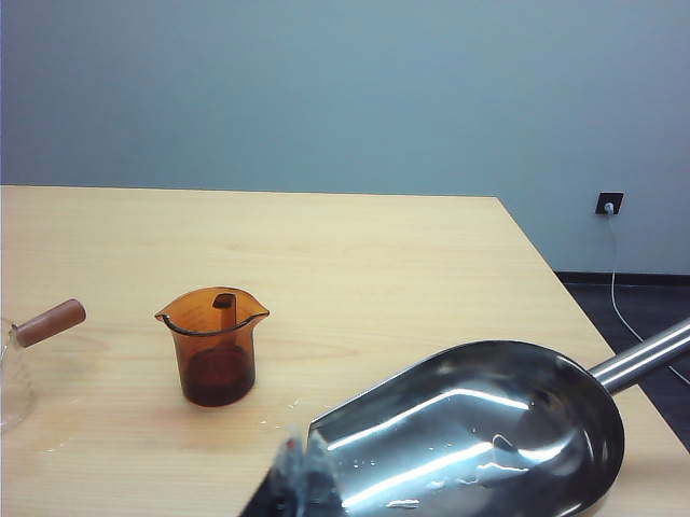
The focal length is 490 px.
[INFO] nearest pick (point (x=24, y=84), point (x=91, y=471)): point (x=91, y=471)
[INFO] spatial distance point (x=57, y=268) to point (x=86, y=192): 24.2 cm
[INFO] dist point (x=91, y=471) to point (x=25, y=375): 10.9 cm
